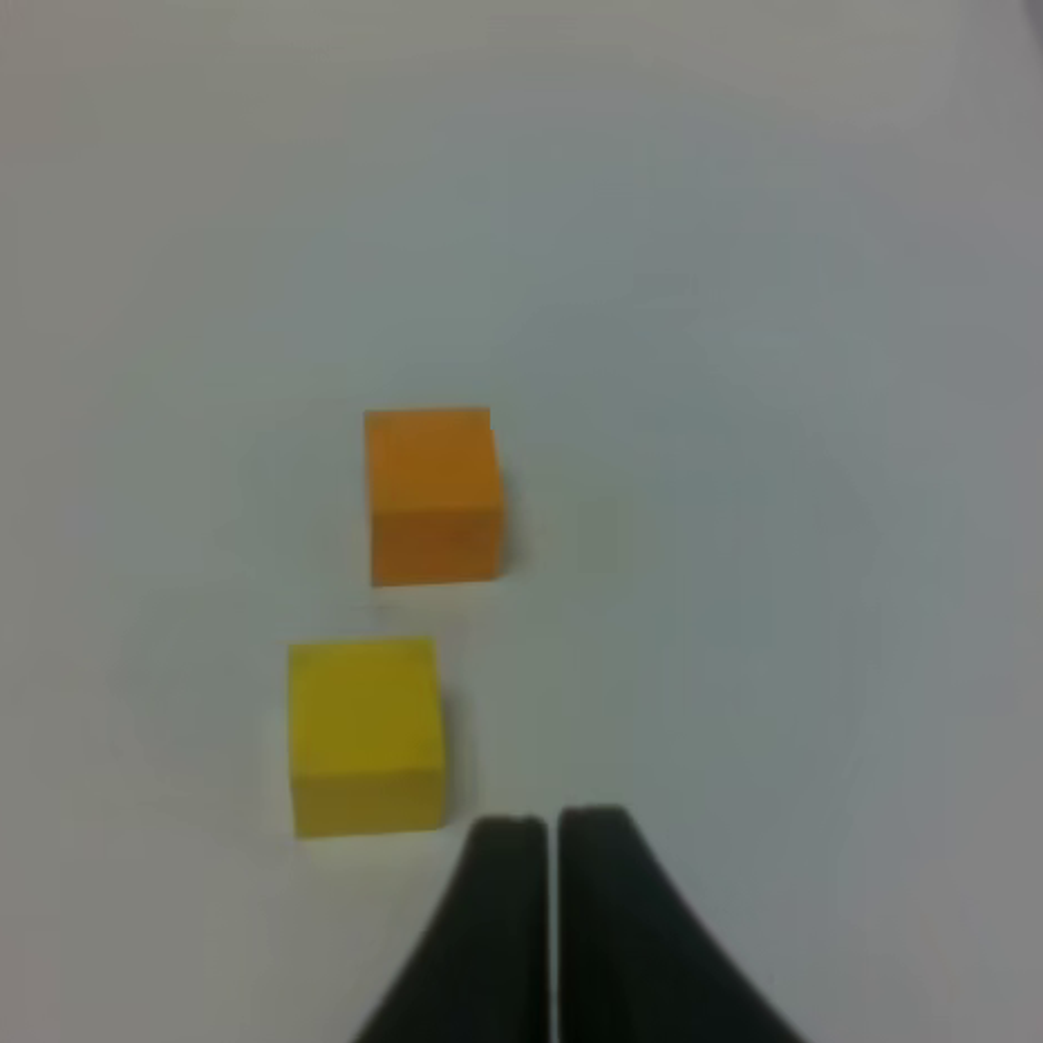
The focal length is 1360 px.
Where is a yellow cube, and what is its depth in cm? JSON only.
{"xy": [368, 733], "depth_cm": 35.8}
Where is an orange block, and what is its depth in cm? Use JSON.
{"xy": [433, 471], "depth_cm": 41.5}
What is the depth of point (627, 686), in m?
0.42
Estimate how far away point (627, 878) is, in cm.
10.2
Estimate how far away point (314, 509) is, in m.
0.45
